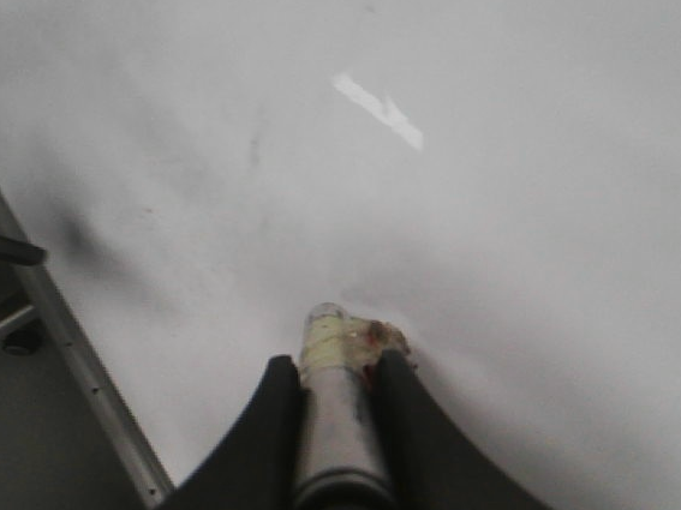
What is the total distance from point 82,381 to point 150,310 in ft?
0.222

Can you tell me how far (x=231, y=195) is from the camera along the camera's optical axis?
246mm

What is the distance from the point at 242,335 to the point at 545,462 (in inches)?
4.97

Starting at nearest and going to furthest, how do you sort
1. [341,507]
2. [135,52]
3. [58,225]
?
[341,507] < [135,52] < [58,225]

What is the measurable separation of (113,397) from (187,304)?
0.077 metres

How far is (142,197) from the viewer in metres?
0.282

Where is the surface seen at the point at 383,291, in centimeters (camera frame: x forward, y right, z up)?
(20.6, 1.5, -1.3)

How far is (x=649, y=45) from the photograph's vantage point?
0.518ft

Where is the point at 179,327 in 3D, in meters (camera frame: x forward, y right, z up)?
(0.269, -0.073, -0.033)

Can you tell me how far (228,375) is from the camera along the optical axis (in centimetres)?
25.1

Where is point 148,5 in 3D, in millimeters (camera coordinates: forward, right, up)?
(278, -91, 118)

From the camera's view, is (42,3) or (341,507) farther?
(42,3)

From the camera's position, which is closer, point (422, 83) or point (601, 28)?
point (601, 28)

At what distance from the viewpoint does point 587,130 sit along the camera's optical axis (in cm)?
16.6

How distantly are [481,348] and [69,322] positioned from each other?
0.237 metres

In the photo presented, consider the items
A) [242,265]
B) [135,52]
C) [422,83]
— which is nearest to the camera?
[422,83]

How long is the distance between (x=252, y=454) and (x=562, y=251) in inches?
4.82

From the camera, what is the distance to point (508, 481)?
0.073 meters

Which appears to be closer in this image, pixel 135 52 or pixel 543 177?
pixel 543 177

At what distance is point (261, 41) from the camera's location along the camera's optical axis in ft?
0.774

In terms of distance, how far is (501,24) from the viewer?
0.590 ft

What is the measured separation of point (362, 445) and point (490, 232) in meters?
0.113

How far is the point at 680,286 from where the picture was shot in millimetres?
155
